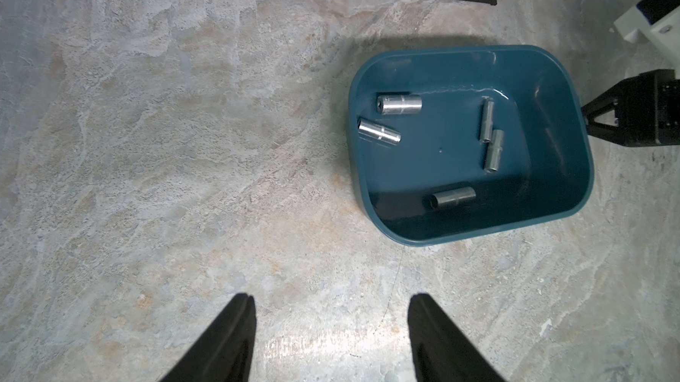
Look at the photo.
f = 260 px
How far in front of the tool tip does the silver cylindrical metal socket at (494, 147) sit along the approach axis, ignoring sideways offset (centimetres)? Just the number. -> 21.3
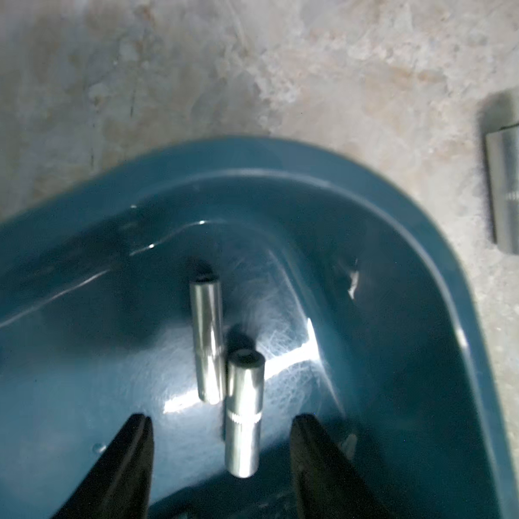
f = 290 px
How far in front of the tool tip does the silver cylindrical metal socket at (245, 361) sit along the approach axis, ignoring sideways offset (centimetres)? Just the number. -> 2.7
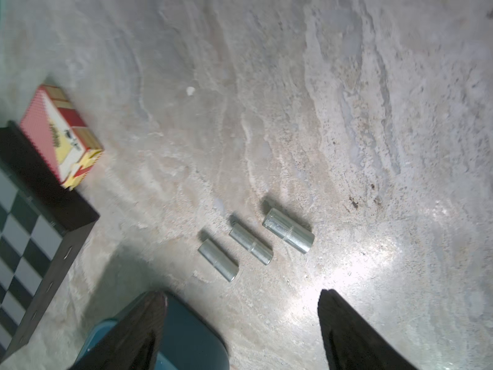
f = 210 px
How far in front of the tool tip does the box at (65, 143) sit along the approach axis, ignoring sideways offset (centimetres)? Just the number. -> 16.8
